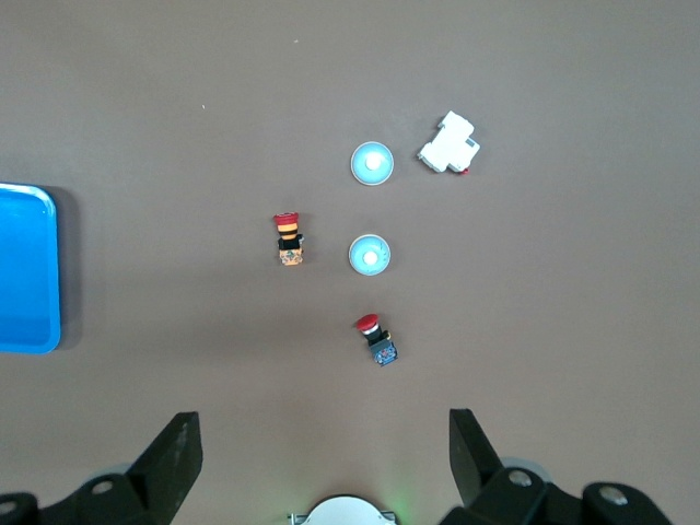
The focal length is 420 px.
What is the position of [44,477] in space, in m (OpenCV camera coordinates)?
(-0.540, 0.374, 0.735)

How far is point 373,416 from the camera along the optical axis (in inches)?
28.24

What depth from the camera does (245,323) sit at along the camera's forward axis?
2.259ft

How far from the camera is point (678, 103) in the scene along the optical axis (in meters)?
0.630

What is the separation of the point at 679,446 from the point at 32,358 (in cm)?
111.4

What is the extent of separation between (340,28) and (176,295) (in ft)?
1.577

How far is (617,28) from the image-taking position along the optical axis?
2.007ft

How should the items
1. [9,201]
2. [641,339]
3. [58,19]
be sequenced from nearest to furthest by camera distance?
[58,19]
[9,201]
[641,339]

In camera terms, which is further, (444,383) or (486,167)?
(444,383)

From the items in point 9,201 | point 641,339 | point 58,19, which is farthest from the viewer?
point 641,339

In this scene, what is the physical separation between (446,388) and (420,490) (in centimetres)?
19.7

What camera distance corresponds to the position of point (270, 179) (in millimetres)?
650

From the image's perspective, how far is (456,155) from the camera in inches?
24.12

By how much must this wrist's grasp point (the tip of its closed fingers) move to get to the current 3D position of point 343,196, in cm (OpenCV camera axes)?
(-0.2, -16.5, 49.1)

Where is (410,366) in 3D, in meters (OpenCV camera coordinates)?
(0.097, 0.171, 0.703)

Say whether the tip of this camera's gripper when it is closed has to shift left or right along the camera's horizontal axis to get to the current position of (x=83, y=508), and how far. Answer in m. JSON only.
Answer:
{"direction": "left", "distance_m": 0.051}

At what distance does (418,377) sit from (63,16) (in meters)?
0.768

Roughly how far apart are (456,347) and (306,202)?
1.108 ft

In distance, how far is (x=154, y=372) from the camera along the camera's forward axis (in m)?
0.703

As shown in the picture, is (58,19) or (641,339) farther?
(641,339)

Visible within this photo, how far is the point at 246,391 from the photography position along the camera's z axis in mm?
709

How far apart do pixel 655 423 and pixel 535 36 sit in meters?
0.669

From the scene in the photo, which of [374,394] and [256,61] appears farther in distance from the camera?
[374,394]

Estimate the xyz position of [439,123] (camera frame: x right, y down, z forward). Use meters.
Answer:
(0.131, -0.213, 0.637)

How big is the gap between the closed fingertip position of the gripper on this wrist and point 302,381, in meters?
0.564

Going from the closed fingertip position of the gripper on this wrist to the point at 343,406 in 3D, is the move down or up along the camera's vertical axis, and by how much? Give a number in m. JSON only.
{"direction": "down", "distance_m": 0.180}

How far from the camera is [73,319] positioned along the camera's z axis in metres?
0.687
